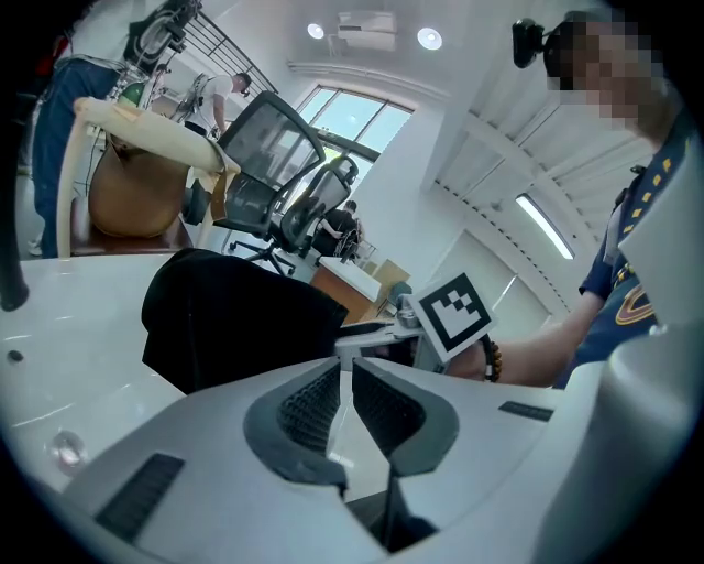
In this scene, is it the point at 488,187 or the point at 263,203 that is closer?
the point at 263,203

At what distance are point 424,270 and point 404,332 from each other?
11.744ft

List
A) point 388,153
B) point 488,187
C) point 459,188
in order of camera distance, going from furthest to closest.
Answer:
point 388,153 > point 459,188 > point 488,187

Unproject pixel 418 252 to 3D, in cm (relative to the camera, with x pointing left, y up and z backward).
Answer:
(-147.3, 53.4, -334.8)

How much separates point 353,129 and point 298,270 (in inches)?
167.12

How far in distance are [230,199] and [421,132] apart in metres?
4.361

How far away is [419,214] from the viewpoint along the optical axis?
3.234 metres

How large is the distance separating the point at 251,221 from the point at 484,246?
4.192 m

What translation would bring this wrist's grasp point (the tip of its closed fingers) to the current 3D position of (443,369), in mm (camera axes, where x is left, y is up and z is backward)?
(-81, -33, -22)

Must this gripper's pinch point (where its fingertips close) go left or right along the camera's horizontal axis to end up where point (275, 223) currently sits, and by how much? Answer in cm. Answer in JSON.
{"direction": "left", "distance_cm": 55.3}

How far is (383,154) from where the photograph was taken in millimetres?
3199

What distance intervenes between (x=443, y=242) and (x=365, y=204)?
187.6cm

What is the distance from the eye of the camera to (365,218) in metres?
3.476

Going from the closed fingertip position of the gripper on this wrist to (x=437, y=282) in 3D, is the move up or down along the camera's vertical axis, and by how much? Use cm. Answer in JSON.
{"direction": "up", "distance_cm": 4.9}

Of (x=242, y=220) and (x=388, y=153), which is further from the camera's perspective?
(x=388, y=153)

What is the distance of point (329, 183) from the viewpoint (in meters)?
1.122

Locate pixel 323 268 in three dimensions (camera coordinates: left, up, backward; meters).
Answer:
(0.153, 0.059, -0.998)

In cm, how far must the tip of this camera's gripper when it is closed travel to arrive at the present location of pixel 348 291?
87.4

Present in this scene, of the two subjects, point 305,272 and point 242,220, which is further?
point 305,272

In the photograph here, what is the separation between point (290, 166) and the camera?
73.1 cm

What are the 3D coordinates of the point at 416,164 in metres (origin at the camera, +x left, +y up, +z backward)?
(-1.473, 2.484, -3.079)

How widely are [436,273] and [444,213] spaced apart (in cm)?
131.7

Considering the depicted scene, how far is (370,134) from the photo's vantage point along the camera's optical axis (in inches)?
137.01

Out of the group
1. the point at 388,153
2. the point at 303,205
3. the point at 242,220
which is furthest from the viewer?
the point at 388,153

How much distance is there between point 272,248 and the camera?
1409mm

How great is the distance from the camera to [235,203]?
0.666 metres

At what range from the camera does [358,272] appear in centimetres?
130.6
